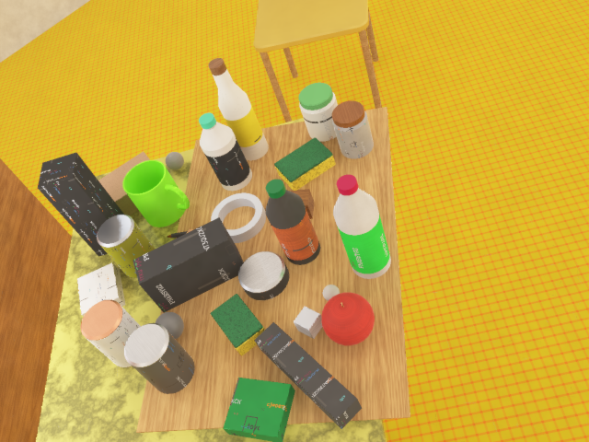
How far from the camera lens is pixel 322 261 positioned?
1.075 m

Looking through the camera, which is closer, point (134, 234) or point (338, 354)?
point (338, 354)

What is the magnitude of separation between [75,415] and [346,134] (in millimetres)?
685

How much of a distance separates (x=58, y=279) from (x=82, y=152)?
1.647m

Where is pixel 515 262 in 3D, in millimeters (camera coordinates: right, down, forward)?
(712, 135, 1966)

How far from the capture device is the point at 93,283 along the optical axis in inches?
45.47

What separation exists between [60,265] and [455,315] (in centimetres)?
116.7

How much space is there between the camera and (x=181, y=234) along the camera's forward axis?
3.919ft

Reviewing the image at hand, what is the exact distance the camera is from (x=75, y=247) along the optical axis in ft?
4.169

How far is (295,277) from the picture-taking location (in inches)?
42.07

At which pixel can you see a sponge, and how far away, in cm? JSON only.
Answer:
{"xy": [305, 164], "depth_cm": 118.7}

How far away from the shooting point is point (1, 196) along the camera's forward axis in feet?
4.307

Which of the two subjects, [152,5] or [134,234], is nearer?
[134,234]

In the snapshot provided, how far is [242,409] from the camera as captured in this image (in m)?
0.914

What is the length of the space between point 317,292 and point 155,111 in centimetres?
219.5

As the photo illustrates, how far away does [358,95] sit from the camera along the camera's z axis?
8.769ft

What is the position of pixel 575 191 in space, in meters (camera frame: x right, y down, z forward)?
(0.952, -0.098, 2.070)

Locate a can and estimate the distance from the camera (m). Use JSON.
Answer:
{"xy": [123, 242], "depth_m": 1.092}

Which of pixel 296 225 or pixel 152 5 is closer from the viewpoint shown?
pixel 296 225
